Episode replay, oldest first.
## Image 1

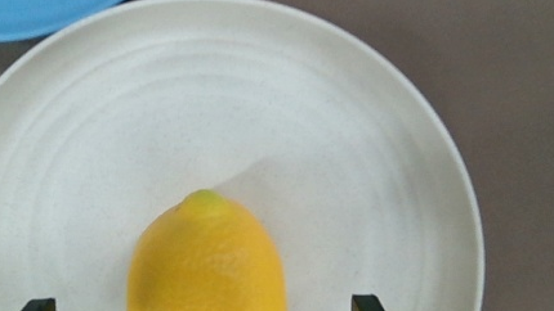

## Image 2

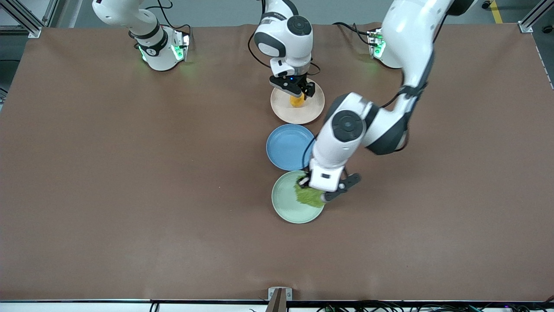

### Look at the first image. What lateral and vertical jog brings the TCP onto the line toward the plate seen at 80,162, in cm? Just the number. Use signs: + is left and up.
+5.7, +3.7

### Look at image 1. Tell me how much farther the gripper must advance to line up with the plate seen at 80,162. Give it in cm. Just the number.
5.7

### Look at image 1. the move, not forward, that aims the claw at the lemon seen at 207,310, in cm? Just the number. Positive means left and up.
-0.1, -0.7

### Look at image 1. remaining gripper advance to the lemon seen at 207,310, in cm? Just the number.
0.9

